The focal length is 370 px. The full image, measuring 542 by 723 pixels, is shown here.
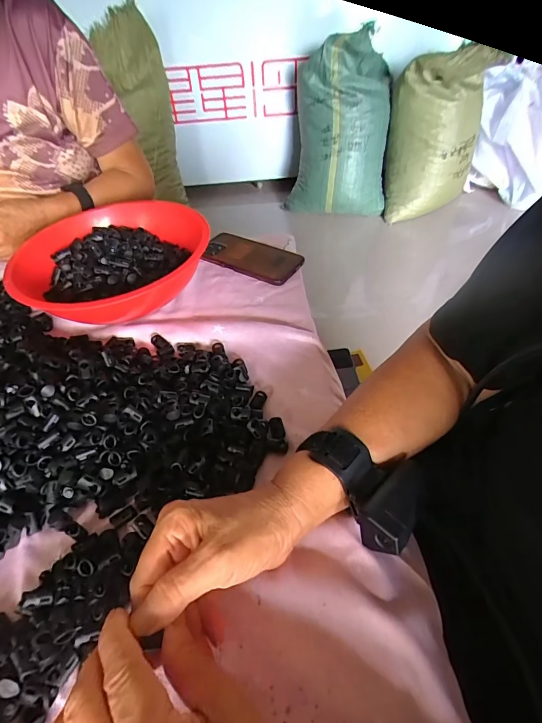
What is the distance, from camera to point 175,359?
1.421 feet

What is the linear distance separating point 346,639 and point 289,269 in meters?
0.430

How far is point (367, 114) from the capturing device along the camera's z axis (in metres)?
1.468

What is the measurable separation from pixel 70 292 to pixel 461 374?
453 millimetres

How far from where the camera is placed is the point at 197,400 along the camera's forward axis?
14.20 inches

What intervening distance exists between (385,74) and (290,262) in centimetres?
150.1

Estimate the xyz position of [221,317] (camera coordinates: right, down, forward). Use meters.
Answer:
(-0.065, -0.057, 0.485)

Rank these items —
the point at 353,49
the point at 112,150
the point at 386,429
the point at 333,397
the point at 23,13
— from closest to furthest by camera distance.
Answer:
the point at 386,429
the point at 333,397
the point at 23,13
the point at 112,150
the point at 353,49

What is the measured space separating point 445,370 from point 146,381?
0.286 meters

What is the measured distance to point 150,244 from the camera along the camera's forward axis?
1.712 feet

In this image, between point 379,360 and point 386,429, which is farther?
point 379,360

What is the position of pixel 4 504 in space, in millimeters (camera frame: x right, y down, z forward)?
(-220, 118, 306)

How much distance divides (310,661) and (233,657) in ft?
0.165

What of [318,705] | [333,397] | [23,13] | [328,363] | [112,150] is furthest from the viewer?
[112,150]

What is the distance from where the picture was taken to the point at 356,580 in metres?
0.274

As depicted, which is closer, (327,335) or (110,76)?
(110,76)

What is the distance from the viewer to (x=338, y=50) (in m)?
1.333

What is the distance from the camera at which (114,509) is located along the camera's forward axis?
0.320 meters

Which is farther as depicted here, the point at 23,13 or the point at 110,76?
the point at 110,76

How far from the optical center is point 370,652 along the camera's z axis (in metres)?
0.248

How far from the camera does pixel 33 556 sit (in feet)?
0.980

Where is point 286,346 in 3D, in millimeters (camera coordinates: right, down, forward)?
(18, -18, 440)

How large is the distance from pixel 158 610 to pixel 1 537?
170mm
